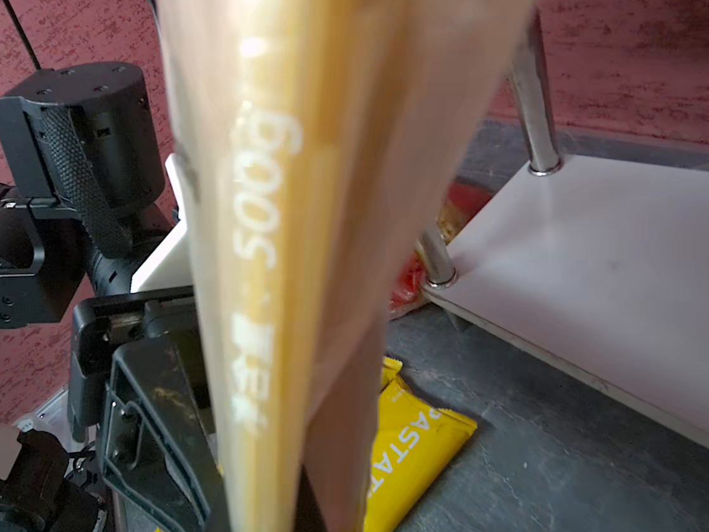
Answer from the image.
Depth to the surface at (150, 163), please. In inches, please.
The camera is 8 in from the surface at (150, 163).
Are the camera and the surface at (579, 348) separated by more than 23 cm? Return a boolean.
True
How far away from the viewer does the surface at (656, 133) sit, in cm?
Roughly 58 cm.
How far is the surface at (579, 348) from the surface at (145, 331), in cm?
Around 31 cm.
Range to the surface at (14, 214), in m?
The surface at (14, 214) sits about 0.21 m away.
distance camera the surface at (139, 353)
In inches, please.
About 6 in.
